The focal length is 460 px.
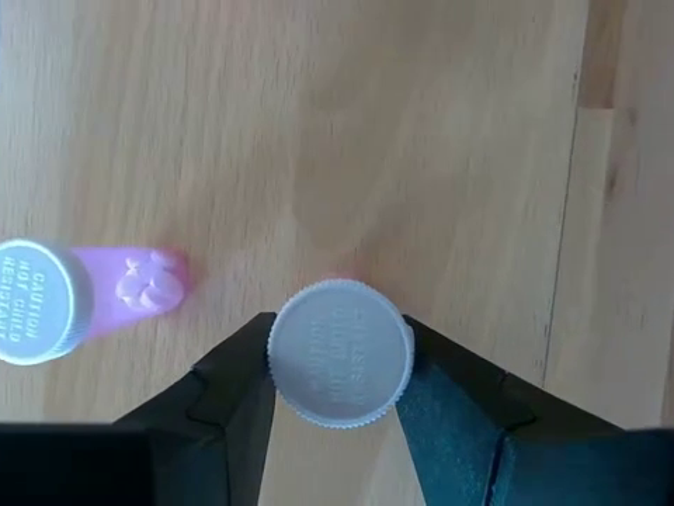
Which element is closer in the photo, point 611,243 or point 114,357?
point 114,357

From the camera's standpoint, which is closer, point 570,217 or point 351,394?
point 351,394

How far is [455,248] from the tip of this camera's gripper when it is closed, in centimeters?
5.1

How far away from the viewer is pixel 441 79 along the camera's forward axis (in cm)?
14.0

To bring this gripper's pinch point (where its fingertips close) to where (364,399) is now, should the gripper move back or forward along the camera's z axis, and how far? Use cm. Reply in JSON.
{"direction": "back", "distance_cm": 2.5}

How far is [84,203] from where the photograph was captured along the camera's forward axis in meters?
0.152

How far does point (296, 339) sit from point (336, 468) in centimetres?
8.1

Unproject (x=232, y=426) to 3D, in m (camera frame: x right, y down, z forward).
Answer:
(-0.014, 0.022, 0.057)

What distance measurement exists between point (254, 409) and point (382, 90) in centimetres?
10.6

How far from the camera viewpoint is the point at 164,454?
34mm

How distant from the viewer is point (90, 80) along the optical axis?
0.494ft

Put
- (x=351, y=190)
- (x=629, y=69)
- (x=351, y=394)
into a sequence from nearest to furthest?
(x=351, y=394) → (x=351, y=190) → (x=629, y=69)

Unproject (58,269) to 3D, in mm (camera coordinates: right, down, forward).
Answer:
(-56, 3, 87)

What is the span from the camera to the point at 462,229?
141 mm

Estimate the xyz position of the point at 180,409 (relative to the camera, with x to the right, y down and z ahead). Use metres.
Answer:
(-0.021, 0.021, 0.060)

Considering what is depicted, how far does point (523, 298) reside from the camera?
0.140 meters

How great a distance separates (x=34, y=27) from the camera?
0.153 m

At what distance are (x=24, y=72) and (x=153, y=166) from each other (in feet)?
0.202

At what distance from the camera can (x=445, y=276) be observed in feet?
0.464

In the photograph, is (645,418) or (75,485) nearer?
(75,485)

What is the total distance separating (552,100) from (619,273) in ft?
0.598

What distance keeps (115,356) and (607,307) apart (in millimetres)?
268

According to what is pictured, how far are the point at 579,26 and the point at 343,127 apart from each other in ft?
0.239

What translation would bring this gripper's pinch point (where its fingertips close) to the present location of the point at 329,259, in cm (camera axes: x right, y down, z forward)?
(-0.4, -1.8, 3.5)

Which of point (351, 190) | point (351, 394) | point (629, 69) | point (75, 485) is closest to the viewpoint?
point (75, 485)

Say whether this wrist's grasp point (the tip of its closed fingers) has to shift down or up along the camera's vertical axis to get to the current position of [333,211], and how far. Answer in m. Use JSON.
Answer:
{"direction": "up", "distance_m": 0.033}

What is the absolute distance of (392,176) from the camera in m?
0.142
